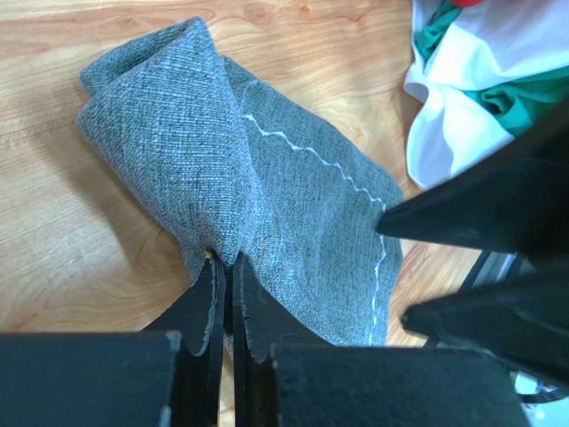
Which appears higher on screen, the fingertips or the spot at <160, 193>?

the spot at <160, 193>

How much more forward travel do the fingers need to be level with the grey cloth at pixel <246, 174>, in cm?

approx. 2.7 cm

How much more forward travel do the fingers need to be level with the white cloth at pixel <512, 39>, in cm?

approx. 23.8 cm

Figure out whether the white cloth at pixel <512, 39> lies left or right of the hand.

right

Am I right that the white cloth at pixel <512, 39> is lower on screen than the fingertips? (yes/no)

no

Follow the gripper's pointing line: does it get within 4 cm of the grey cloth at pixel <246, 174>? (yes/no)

yes

